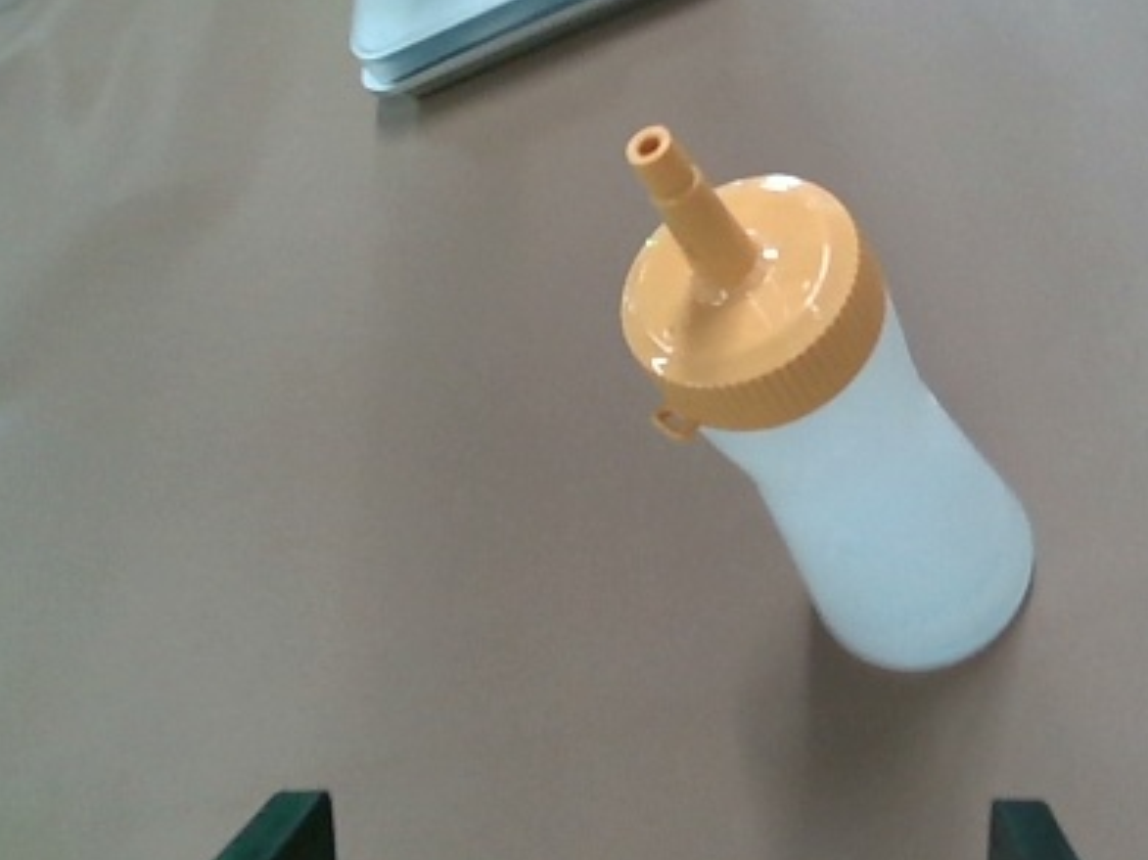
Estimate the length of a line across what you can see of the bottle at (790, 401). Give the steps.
Real span ~ 4.6 cm
Endpoints: (715, 446), (902, 337)
Span in the image = sqrt((902 - 715)**2 + (446 - 337)**2) = 216 px
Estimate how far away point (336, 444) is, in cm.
48.7
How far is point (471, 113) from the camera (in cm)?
56.9
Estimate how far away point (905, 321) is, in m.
0.408
